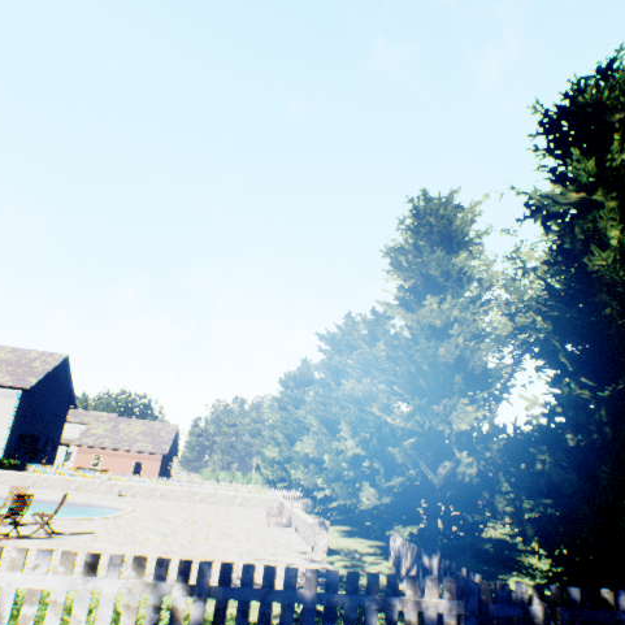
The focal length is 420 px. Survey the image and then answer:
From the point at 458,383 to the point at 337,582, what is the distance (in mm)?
11052

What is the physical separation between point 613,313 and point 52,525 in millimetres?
16003

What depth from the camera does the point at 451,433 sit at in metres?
13.2

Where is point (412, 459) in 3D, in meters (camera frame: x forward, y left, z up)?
(12.99, -3.25, -4.79)

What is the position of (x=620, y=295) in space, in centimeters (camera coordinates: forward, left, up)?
(739, -548, 26)

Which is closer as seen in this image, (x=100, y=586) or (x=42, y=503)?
(x=100, y=586)

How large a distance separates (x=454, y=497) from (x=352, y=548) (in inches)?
179

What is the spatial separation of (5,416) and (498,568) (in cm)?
3690

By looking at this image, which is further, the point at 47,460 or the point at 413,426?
the point at 47,460

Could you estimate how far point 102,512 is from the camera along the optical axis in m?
20.2

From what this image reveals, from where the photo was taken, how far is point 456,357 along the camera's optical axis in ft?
45.0

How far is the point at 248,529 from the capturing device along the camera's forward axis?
1609cm

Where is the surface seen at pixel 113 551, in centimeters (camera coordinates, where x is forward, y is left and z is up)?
(990, 495, -600)

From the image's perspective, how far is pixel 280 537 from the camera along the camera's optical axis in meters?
14.9

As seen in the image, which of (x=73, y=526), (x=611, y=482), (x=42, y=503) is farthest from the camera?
(x=42, y=503)

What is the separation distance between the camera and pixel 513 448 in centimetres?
781

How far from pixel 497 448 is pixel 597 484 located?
2.42 metres

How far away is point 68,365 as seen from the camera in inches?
1607

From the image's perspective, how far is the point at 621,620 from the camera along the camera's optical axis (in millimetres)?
4113

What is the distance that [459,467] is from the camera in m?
11.5

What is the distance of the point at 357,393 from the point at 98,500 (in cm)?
1443

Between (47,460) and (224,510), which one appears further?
(47,460)

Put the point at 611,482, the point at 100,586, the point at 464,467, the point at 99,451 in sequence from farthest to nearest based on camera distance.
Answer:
1. the point at 99,451
2. the point at 464,467
3. the point at 611,482
4. the point at 100,586
